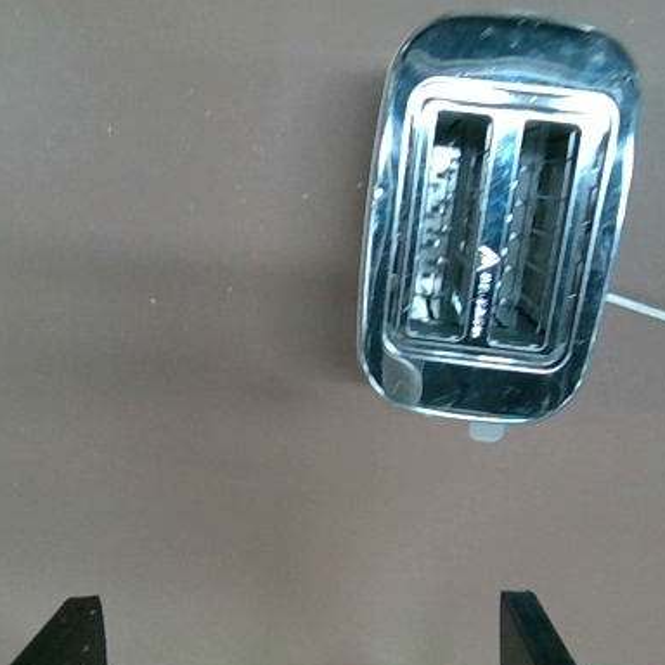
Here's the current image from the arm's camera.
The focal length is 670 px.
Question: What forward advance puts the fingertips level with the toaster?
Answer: That'd be 25.9 centimeters.

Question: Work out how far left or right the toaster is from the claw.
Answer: Just about 10.8 centimeters right.

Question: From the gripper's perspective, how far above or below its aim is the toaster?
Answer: It's 12.2 centimeters up.

